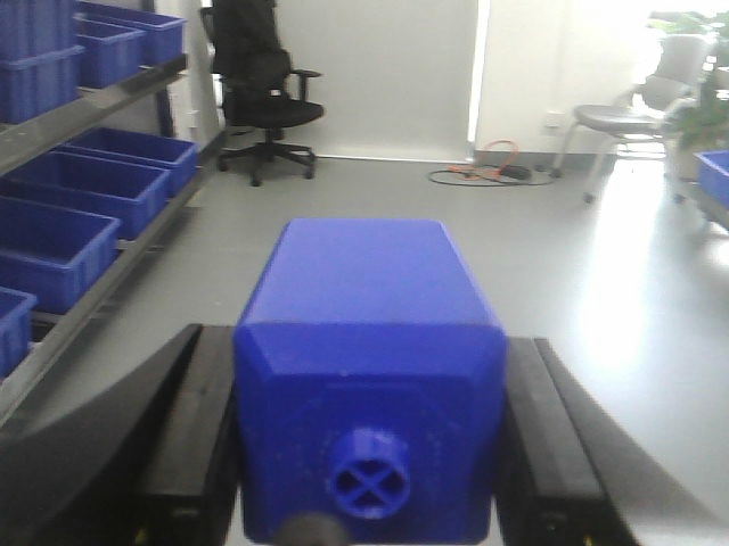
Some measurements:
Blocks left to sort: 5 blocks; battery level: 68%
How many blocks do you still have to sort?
5 blocks
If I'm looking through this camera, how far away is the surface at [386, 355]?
~8.6 centimetres
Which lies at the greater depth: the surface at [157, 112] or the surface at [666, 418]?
the surface at [157, 112]
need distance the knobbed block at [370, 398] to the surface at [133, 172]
~232.3 centimetres
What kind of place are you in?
An indoor room with storage shelves
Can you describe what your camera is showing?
A blue block with a round knob on its front sits between dark gripper fingers, with shelves of blue bins, a black office chair and a grey floor behind it.
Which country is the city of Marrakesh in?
Morocco
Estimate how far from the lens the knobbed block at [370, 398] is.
~8.4 centimetres
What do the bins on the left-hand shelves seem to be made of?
Plastic
